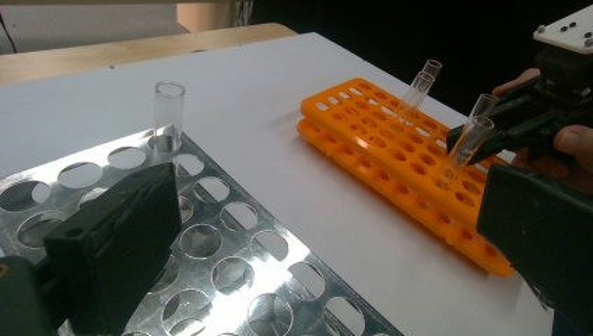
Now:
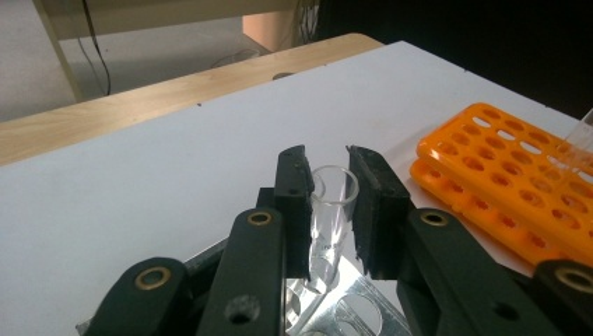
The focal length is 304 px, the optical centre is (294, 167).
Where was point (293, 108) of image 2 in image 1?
[204, 77]
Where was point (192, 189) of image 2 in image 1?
[97, 134]
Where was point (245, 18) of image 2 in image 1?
[179, 8]
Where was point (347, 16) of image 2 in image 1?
[279, 13]
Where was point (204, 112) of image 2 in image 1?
[116, 73]
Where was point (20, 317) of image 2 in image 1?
out of view
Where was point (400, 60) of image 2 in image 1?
[309, 47]
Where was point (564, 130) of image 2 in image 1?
[429, 109]
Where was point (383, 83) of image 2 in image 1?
[291, 64]
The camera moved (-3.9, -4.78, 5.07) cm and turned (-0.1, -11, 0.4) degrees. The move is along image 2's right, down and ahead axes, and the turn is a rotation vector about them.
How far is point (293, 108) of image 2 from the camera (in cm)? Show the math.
In image 1: (204, 77)
Lens distortion: small
With the camera's turn undone = (204, 77) rotated by (0.1, 11, -0.4) degrees = (264, 80)
Parallax in x = 264 - 293 = -29 px
Pixels from centre = 264 - 294 = -30 px
Depth = (focal length * move right - pixels from centre * move ahead) / parallax = (304 * (-3.9) - (-30) * 5.07) / (-29) = (-1185.6 - (-152.1)) / (-29) = -1033.5 / (-29) = 35.6 cm
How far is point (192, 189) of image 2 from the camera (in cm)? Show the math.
In image 1: (97, 134)
Lens distortion: small
With the camera's turn undone = (97, 134) rotated by (0.1, 11, -0.4) degrees = (171, 138)
Parallax in y = 138 - 189 = -51 px
Pixels from centre = 138 - 167 = -29 px
Depth = (focal length * move down - pixels from centre * move ahead) / parallax = (304 * (-4.78) - (-29) * 5.07) / (-51) = (-1453.12 - (-147.03)) / (-51) = -1306.09 / (-51) = 25.6 cm
